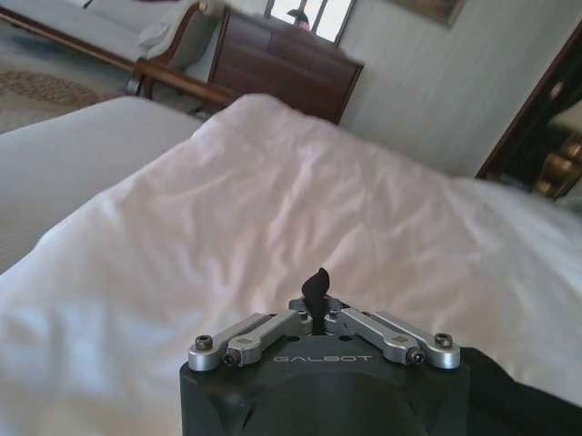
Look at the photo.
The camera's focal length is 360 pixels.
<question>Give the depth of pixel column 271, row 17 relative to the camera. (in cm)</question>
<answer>Roughly 294.6 cm.</answer>
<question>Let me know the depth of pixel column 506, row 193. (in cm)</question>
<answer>Roughly 145.9 cm.</answer>
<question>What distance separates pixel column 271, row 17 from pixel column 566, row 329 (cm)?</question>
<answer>Roughly 301.1 cm.</answer>
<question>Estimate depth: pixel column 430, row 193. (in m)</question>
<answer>Roughly 1.233 m.</answer>
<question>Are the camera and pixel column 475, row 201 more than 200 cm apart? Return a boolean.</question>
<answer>False</answer>
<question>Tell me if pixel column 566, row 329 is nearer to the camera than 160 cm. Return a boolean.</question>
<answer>True</answer>
